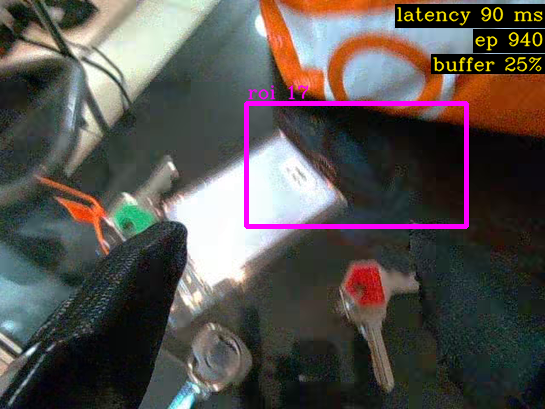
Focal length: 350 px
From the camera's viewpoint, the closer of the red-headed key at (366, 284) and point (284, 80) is the red-headed key at (366, 284).
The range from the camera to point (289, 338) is 0.15 m.
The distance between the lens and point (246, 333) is 0.16 m.
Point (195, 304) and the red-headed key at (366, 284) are 0.08 m apart.
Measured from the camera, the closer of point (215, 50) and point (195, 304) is point (195, 304).
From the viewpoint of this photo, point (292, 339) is 0.15 m away.
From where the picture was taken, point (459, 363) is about 0.08 m away.
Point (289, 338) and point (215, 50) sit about 0.20 m from each other.
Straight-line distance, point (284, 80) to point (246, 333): 0.15 m.
